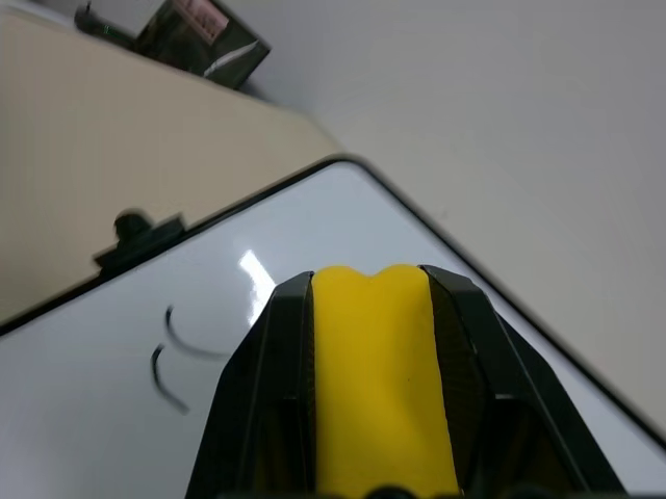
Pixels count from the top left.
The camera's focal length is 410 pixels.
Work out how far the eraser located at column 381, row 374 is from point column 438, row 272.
1.2 inches.
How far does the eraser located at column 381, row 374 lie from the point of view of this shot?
3.3 inches.
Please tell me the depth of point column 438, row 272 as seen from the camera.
3.9 inches.
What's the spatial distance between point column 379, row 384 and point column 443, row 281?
1.0 inches.
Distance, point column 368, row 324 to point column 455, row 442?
1.1 inches.
